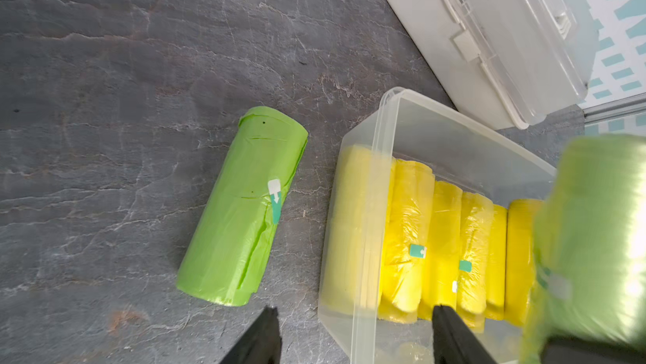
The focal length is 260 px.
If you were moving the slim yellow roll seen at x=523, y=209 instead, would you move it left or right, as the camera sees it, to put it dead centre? left
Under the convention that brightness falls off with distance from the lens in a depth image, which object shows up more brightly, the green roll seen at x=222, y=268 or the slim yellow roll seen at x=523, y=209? the green roll
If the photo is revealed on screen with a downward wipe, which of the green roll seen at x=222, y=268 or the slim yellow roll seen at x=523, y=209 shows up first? the slim yellow roll
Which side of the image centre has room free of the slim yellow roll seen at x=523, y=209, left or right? left
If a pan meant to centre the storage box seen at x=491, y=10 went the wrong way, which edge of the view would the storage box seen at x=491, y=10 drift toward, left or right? right
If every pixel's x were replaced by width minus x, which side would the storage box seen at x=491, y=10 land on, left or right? left
